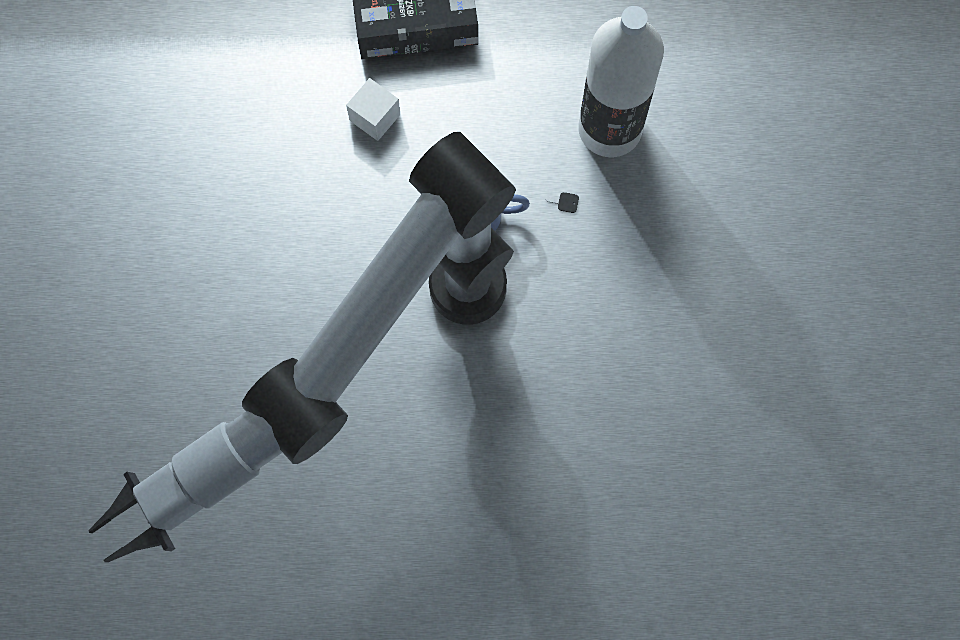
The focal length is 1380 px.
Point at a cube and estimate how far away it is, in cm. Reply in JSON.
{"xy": [373, 109], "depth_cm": 185.1}
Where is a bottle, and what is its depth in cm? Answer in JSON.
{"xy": [620, 83], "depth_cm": 166.9}
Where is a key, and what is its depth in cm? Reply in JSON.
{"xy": [565, 202], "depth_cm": 186.5}
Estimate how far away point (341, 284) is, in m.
1.837
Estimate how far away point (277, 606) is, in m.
1.721
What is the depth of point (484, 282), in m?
1.686
